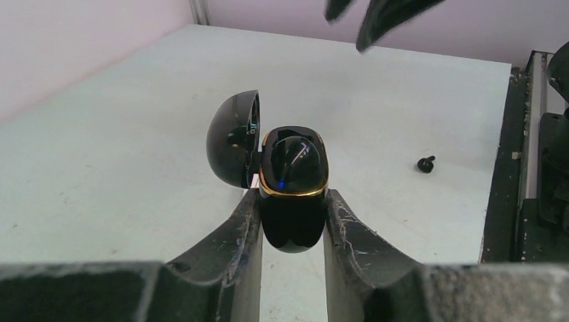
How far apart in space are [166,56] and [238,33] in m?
0.164

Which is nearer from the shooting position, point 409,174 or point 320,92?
point 409,174

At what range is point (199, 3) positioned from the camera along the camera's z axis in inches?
34.48

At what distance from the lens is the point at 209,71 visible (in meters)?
0.670

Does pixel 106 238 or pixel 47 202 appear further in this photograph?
pixel 47 202

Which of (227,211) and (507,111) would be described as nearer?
(227,211)

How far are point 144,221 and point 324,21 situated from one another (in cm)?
55.5

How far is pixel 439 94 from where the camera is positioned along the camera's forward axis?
533 millimetres

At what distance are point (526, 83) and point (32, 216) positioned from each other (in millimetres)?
705

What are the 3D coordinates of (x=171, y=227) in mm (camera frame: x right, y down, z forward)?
(-117, 69, 391)

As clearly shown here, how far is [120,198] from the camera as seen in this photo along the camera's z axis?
17.07 inches

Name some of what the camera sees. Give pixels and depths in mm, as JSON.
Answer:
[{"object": "bud", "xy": [427, 164], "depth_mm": 412}, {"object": "case", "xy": [291, 164], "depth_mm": 116}]

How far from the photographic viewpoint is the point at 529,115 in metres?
0.472

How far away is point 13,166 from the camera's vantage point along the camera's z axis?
0.506m

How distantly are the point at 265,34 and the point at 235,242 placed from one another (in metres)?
0.756

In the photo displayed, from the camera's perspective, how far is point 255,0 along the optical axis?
809 millimetres

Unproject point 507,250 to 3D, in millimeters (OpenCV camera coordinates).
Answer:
(210, 85, 334)

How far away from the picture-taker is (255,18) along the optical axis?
839mm
